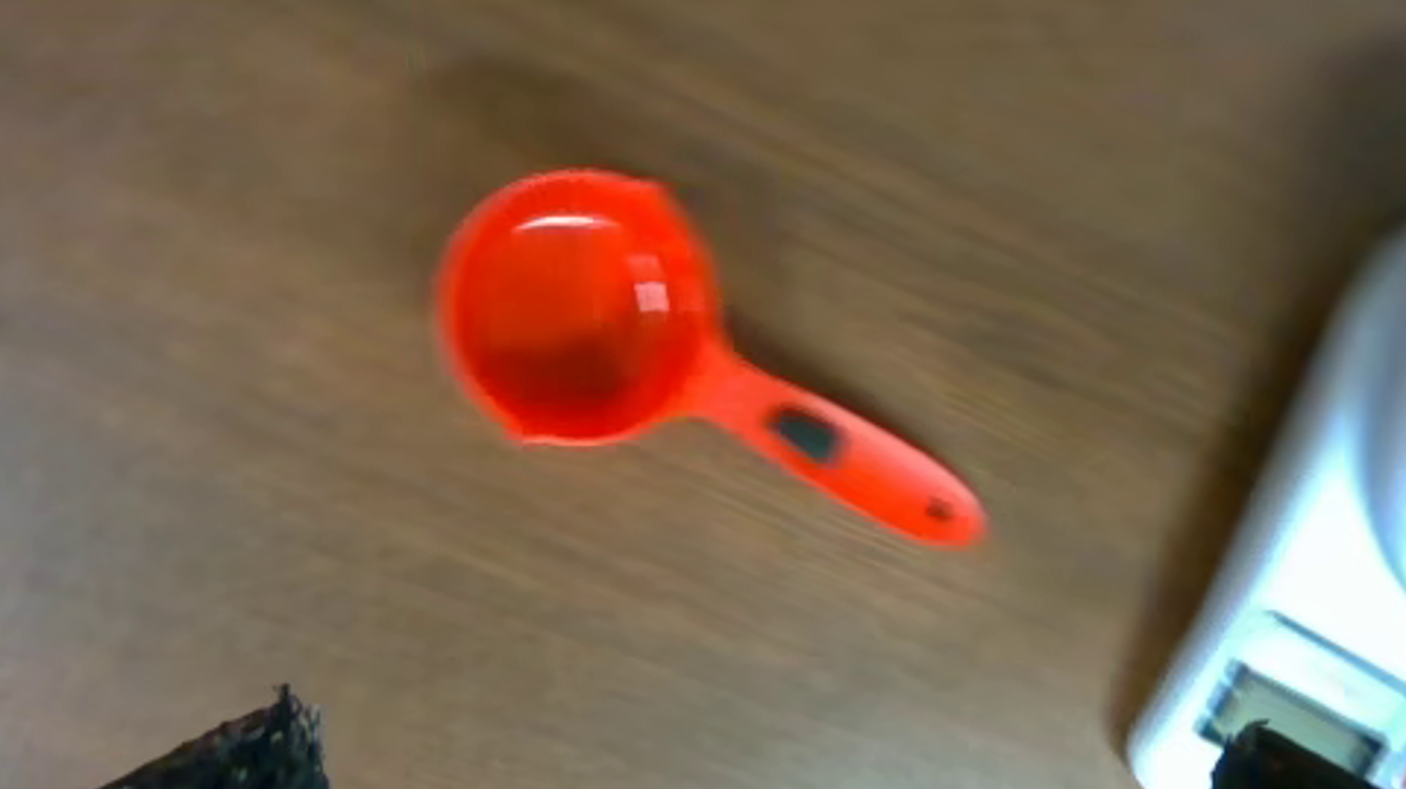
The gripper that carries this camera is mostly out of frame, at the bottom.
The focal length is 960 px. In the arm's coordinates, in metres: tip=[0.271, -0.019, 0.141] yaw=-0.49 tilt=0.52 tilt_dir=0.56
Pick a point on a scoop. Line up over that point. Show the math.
Scoop: at (594, 356)
Going straight down, the gripper lands at: (614, 563)
Offset right in the image ≈ -0.007 m
Offset up in the image ≈ 0.051 m
Image right, in the arm's axes = (cos(yaw), sin(yaw)) = (cos(-0.49), sin(-0.49)) = (0.882, -0.471)
Image up, in the arm's axes = (-sin(yaw), cos(yaw)) = (0.471, 0.882)
Move = offset right * image right + offset up * image up = -0.007 * (0.882, -0.471) + 0.051 * (0.471, 0.882) = (0.018, 0.048) m
Target = tip + move = (0.271, -0.019) + (0.018, 0.048) = (0.289, 0.029) m
Length of the move = sqrt(0.018^2 + 0.048^2) = 0.051 m
Lined up to begin with (within 0.02 m)? 0.051 >= 0.02, so no
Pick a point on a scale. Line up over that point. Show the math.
Scale: at (1351, 643)
Going straight down, the gripper lands at: (614, 563)
Offset right in the image ≈ 0.207 m
Offset up in the image ≈ -0.028 m
Image right, in the arm's axes = (cos(yaw), sin(yaw)) = (cos(-0.49), sin(-0.49)) = (0.882, -0.471)
Image up, in the arm's axes = (-sin(yaw), cos(yaw)) = (0.471, 0.882)
Move = offset right * image right + offset up * image up = 0.207 * (0.882, -0.471) + (-0.028) * (0.471, 0.882) = (0.169, -0.122) m
Target = tip + move = (0.271, -0.019) + (0.169, -0.122) = (0.440, -0.141) m
Length of the move = sqrt(0.169^2 + (-0.122)^2) = 0.208 m
Lined up to begin with (within 0.02 m)? 0.208 >= 0.02, so no
